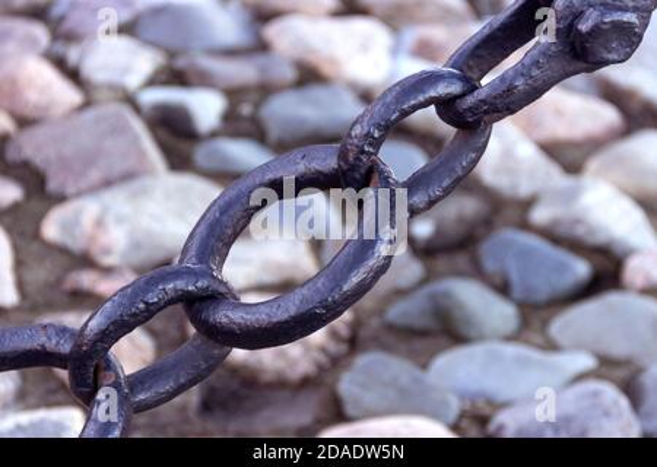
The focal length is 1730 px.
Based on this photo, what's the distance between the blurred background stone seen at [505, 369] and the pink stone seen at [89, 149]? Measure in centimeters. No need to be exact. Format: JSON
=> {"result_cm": 49}
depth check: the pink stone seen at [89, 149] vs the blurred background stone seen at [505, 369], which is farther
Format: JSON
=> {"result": "pink stone"}
